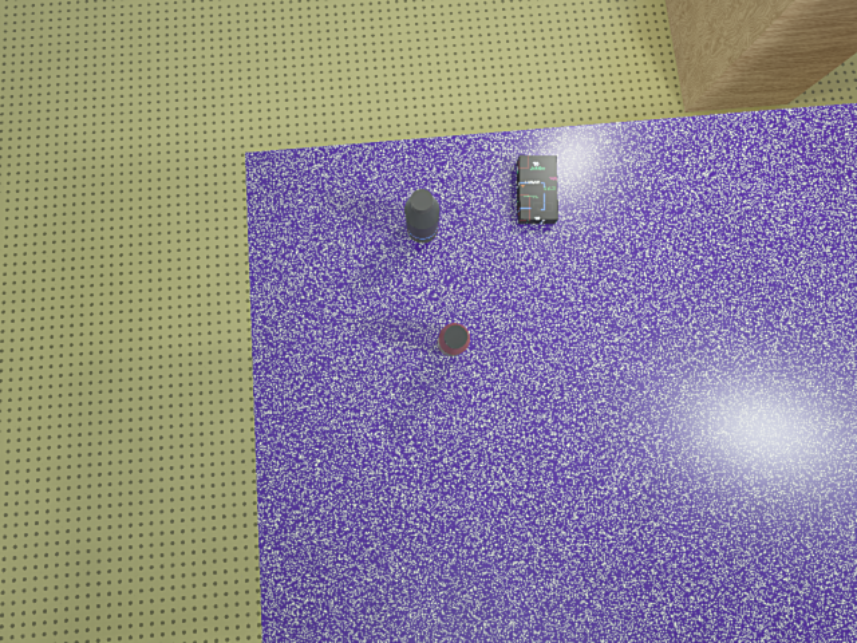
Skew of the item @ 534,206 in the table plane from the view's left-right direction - 89°
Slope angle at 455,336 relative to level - 0°
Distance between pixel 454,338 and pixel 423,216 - 171 mm
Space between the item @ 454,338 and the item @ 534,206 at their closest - 193 mm
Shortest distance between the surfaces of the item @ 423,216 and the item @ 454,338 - 139 mm
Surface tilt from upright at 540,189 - 90°
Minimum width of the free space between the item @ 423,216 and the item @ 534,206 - 124 mm
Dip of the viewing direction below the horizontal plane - 83°
